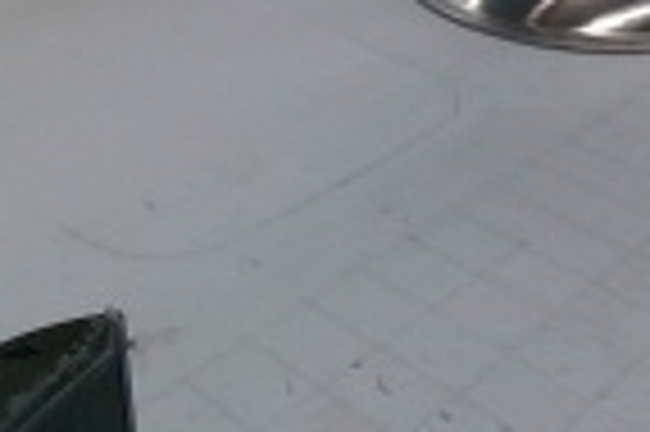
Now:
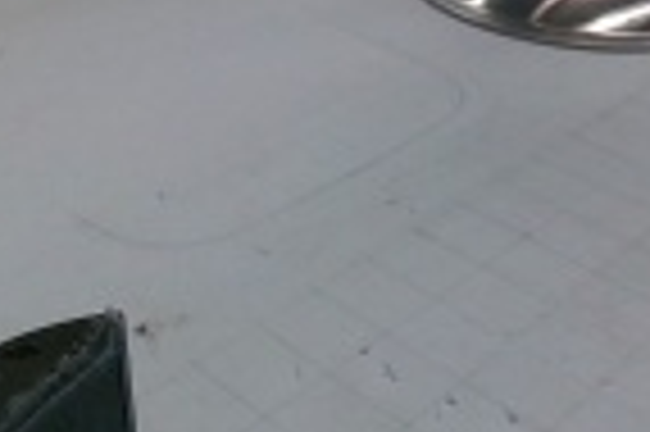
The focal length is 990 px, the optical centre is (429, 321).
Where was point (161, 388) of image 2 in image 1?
[149, 405]
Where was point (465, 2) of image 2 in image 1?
[461, 4]
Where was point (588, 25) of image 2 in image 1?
[585, 26]
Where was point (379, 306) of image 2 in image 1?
[372, 318]
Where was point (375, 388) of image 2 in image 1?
[367, 404]
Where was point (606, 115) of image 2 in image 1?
[603, 120]
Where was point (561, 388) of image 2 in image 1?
[557, 402]
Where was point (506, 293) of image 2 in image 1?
[502, 303]
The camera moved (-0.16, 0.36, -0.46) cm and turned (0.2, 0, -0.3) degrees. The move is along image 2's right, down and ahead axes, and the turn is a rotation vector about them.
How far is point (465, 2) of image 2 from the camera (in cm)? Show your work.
In image 1: (461, 4)
Lens distortion: small
Without the rotation = (461, 4) rotated by (-0.2, 0, 0.3) degrees = (463, 8)
Disparity in y = 8 - 2 = 6 px, too small to triangulate
Depth by eye ~ 39.6 cm
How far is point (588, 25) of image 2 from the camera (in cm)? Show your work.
In image 1: (585, 26)
Lens distortion: small
Without the rotation = (585, 26) rotated by (-0.2, 0, 0.3) degrees = (586, 31)
Disparity in y = 31 - 25 = 6 px, too small to triangulate
Depth by eye ~ 38.5 cm
